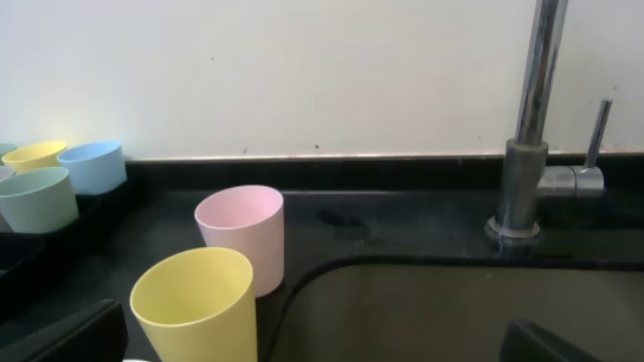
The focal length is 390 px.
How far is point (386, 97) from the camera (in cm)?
45.2
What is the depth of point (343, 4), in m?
0.41
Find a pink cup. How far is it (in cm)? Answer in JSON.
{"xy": [239, 213], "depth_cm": 35.6}
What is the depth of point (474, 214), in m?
0.42
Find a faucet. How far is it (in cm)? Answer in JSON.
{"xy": [532, 180], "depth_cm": 35.0}
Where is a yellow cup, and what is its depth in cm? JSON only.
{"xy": [192, 295], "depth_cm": 27.6}
